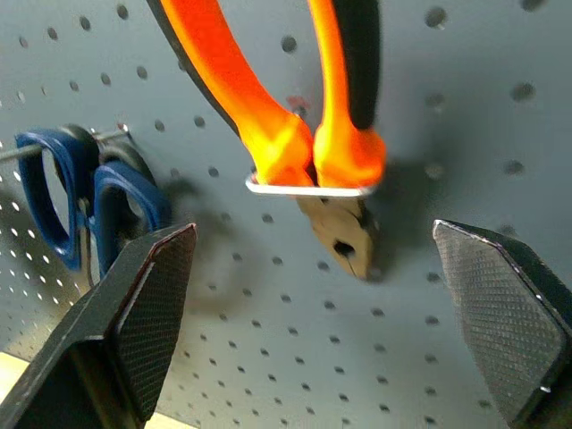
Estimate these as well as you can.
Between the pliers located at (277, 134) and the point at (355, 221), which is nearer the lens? The pliers located at (277, 134) is closest.
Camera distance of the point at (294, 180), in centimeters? Around 10.6 cm.
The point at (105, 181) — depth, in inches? About 5.9 in from the camera.
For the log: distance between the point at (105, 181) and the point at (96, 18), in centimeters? 6.7 cm
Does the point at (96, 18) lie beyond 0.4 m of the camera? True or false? false
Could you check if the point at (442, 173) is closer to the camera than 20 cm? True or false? true
